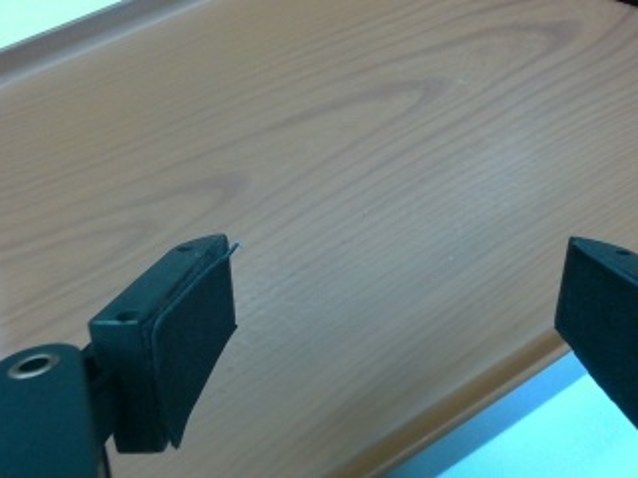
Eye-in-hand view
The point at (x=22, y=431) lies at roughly 5cm from the camera.
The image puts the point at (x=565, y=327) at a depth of 9cm.
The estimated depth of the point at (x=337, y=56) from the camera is 21cm.
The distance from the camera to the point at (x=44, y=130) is 22cm.
